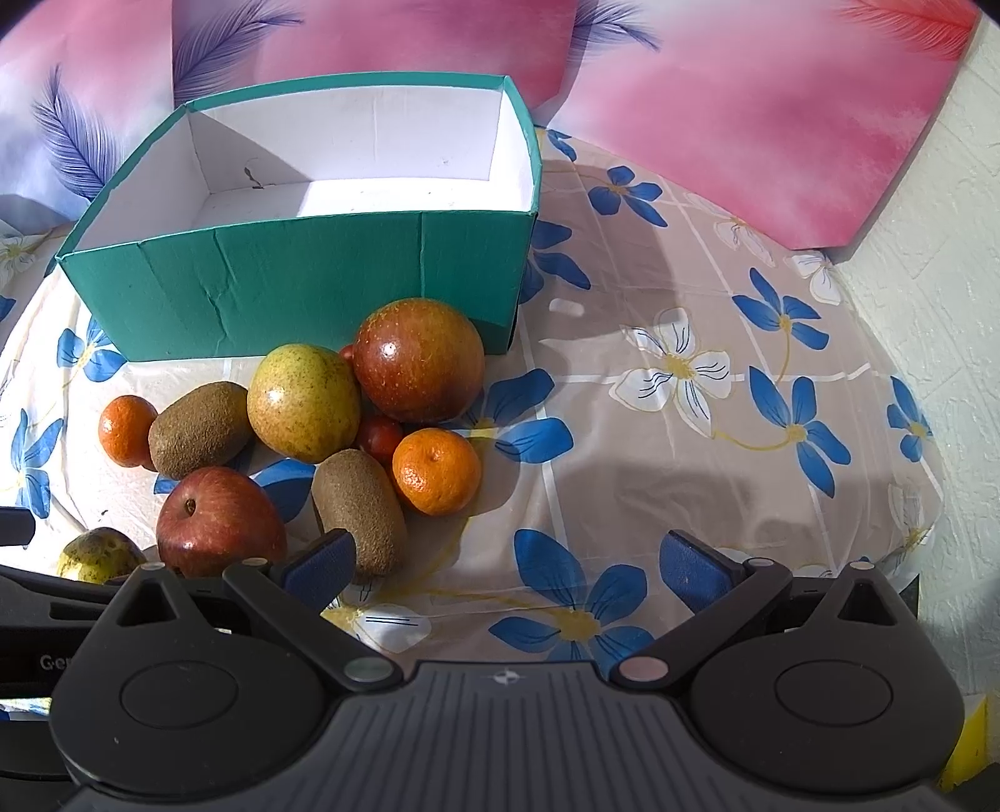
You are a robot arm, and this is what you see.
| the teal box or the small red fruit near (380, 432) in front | The small red fruit. |
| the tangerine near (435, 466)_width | 44mm. |
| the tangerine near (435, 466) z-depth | 220mm. |
